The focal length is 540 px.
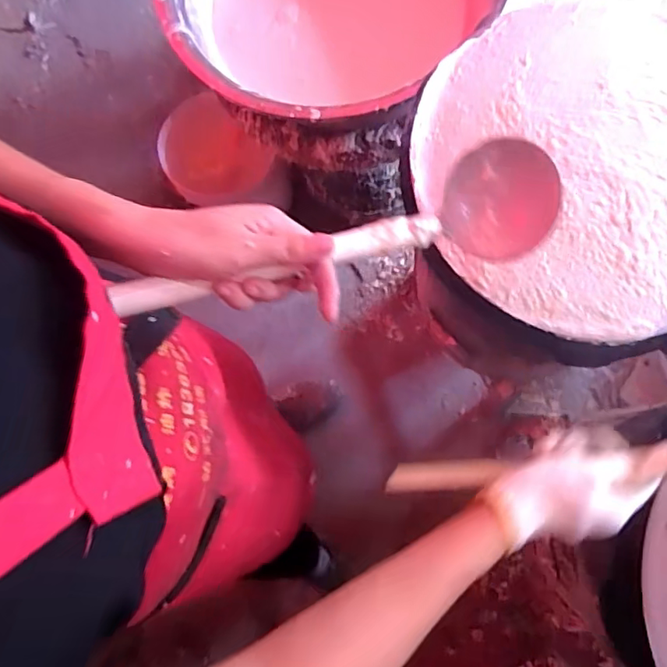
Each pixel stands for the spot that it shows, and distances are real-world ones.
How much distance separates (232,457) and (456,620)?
3.075 ft

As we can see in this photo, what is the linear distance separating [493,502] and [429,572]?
0.069 meters

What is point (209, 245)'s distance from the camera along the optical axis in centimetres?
34.1

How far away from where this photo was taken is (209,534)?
544mm

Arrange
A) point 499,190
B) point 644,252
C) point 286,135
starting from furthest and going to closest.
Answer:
1. point 286,135
2. point 644,252
3. point 499,190

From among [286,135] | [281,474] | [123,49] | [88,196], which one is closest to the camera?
[88,196]

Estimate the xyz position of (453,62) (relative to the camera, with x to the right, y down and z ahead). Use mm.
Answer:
(130, -293, 557)

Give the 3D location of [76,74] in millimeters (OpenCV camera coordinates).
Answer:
(-708, -737, 1619)

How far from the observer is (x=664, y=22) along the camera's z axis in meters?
0.541

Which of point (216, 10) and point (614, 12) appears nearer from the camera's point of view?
point (614, 12)

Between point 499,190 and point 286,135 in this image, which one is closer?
point 499,190

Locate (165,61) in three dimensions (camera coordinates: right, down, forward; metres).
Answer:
(-0.442, -0.741, 1.515)

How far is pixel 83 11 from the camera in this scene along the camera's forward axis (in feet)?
5.373

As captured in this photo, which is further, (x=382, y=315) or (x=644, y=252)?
(x=382, y=315)

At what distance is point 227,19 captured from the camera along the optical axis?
0.907 m

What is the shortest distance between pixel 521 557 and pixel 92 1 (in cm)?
188.5

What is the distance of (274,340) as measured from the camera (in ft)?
4.510

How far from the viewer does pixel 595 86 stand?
52.7 cm

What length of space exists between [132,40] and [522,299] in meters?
1.511

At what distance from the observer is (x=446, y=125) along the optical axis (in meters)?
0.552

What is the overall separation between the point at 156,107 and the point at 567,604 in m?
1.523

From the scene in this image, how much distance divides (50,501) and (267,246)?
0.583ft

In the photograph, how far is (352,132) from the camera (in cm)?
83.8
